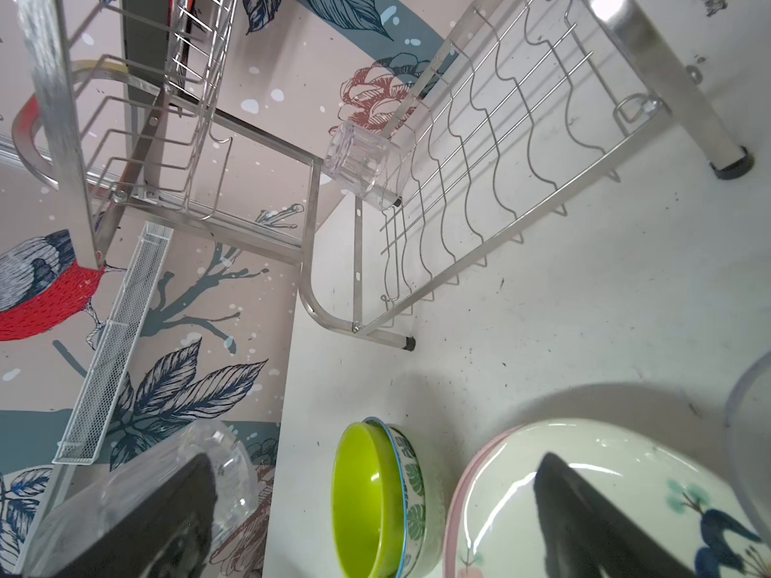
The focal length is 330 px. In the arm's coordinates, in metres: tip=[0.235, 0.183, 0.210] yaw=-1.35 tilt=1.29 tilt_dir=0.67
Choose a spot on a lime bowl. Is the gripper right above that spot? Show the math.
Lime bowl: at (366, 470)
Spot straight below the gripper: (637, 485)
Offset right in the image ≈ -0.217 m
Offset up in the image ≈ 0.023 m
Image right, in the arm's axes = (cos(yaw), sin(yaw)) = (cos(-1.35), sin(-1.35)) = (0.219, -0.976)
Image up, in the arm's axes = (-sin(yaw), cos(yaw)) = (0.976, 0.219)
Move = offset right * image right + offset up * image up = -0.217 * (0.219, -0.976) + 0.023 * (0.976, 0.219) = (-0.025, 0.217) m
Goal = tip + move = (0.235, 0.183) + (-0.025, 0.217) = (0.210, 0.400) m
Distance to move = sqrt((-0.025)^2 + 0.217^2) = 0.218 m
Lined up (within 0.02 m)? 0.218 >= 0.02, so no
